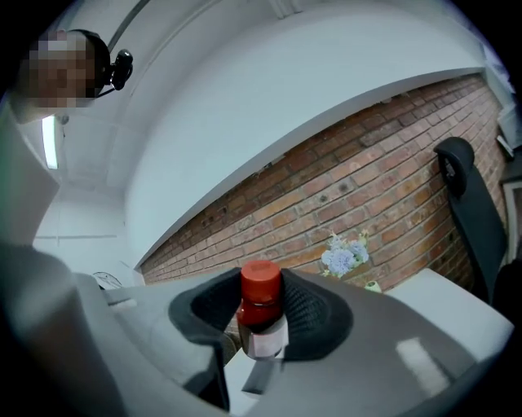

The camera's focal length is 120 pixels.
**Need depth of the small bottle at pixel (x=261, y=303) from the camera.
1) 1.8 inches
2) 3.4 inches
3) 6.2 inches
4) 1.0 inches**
2

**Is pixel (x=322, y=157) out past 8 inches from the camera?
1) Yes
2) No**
1

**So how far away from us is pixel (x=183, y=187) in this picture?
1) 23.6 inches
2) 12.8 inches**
1

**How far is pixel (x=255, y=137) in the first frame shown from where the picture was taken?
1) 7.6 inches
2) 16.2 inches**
2

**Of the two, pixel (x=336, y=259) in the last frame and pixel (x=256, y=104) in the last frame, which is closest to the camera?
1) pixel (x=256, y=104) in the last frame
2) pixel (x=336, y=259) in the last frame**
2

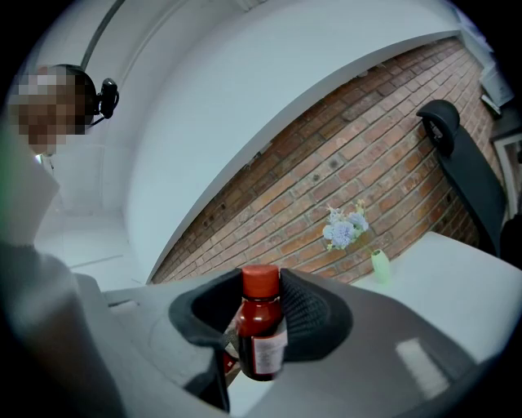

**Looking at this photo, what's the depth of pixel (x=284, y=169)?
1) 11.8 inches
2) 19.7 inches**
2

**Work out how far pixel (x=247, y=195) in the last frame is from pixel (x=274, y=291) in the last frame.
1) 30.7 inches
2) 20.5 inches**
2

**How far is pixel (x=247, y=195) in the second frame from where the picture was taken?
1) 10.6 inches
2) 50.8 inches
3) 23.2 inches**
3

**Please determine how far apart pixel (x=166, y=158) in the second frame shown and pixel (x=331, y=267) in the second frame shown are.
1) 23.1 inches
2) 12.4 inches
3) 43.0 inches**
3

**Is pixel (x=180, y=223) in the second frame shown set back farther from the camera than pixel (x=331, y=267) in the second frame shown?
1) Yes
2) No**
1

